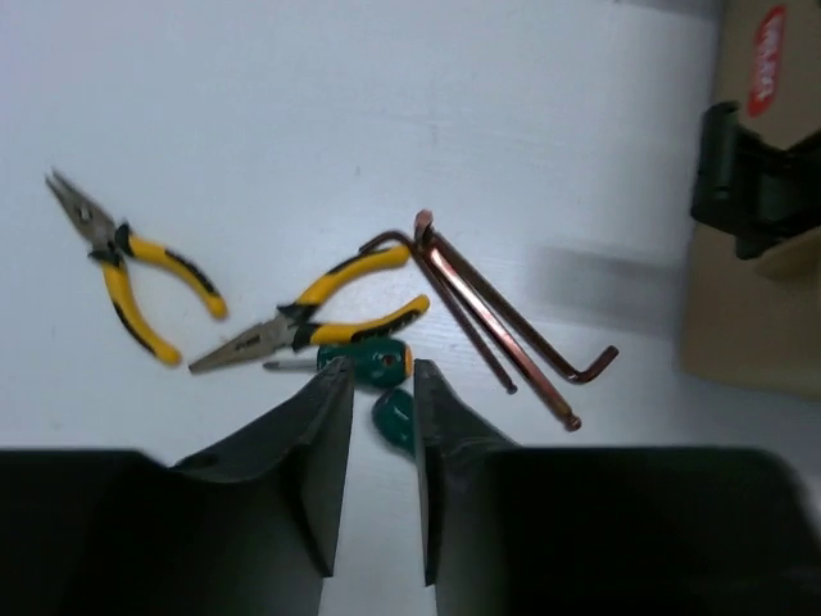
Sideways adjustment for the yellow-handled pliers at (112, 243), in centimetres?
19.3 centimetres left.
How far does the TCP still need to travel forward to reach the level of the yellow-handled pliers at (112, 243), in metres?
Roughly 0.170 metres.
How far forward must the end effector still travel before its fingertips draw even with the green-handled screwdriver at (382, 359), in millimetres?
The green-handled screwdriver at (382, 359): 98 millimetres.
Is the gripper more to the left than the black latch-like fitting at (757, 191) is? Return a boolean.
True
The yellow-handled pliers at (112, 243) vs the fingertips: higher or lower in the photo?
In the photo, the yellow-handled pliers at (112, 243) appears higher than the fingertips.
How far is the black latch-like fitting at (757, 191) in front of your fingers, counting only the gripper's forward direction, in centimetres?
Close to 10.9 centimetres.
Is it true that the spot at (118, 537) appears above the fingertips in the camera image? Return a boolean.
False.
